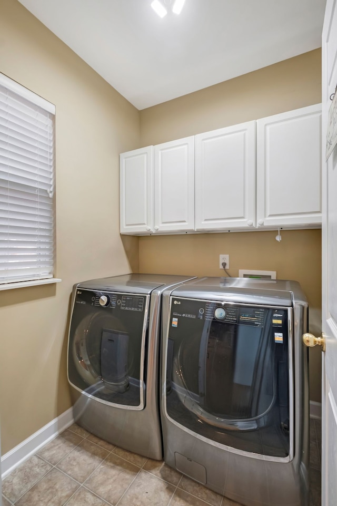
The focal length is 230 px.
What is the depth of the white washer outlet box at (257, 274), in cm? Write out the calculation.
Opposite edges: (238, 273), (276, 275)
Actual span ≈ 31.8 cm
Span in pixels = √((276 - 238)² + (275 - 273)²) = 38 px
Depth = focal length · actual span / span in pixels = 230 · 31.8 / 38 = 192.5 cm
